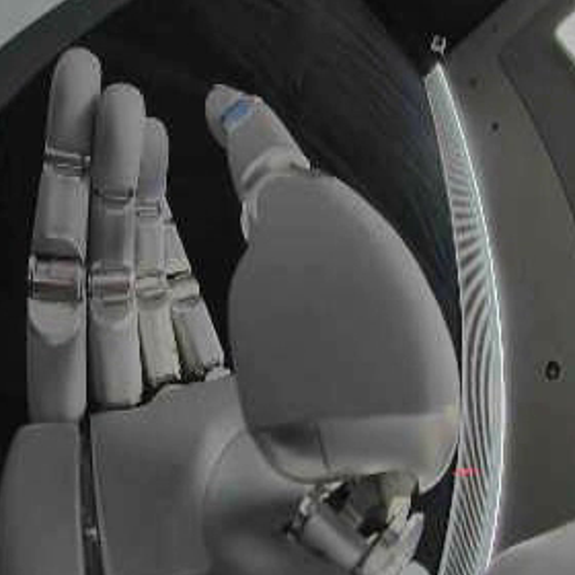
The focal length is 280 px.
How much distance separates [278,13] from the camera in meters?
1.090

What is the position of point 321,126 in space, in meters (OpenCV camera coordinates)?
(0.158, -0.533, 1.085)

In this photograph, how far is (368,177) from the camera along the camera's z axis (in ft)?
4.061

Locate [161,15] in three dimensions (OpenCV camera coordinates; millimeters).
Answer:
(-409, -741, 678)

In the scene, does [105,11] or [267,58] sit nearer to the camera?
[105,11]

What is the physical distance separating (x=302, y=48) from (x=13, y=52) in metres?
1.334

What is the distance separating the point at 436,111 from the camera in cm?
219.7

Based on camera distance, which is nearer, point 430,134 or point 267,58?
point 267,58

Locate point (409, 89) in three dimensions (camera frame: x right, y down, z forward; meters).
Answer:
(1.092, -1.257, 1.994)

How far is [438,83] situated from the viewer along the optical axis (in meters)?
2.241

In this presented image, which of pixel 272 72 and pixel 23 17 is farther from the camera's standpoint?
pixel 272 72

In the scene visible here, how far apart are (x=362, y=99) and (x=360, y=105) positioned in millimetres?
62

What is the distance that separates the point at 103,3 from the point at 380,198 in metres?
1.265

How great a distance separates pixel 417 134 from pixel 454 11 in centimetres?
129.6

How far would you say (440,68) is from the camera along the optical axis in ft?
7.377

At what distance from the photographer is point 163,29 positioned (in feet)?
2.218

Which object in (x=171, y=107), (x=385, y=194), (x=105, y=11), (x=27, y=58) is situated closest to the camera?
(x=27, y=58)

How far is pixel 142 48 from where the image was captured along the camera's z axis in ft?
2.039

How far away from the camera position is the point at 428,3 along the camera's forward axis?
1884mm

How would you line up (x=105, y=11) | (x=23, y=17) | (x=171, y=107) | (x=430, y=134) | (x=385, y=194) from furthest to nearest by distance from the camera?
(x=430, y=134)
(x=385, y=194)
(x=171, y=107)
(x=105, y=11)
(x=23, y=17)

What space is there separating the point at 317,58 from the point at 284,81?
0.353 metres

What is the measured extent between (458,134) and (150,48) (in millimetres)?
2297

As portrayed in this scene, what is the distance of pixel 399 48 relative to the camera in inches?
87.40
